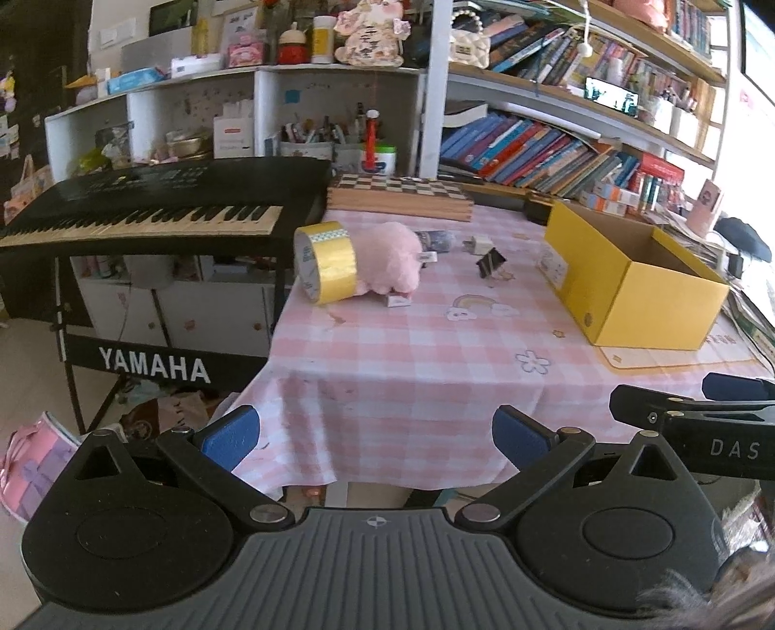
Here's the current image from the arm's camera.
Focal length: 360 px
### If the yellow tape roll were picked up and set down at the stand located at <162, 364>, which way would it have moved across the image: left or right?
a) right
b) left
b

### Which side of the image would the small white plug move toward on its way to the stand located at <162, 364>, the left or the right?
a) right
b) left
b

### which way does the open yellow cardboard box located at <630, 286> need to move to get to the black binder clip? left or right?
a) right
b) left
b

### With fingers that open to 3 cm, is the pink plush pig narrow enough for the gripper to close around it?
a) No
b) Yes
a

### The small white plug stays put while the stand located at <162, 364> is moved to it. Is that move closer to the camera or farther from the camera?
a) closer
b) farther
a

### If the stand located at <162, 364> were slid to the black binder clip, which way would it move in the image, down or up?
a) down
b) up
b

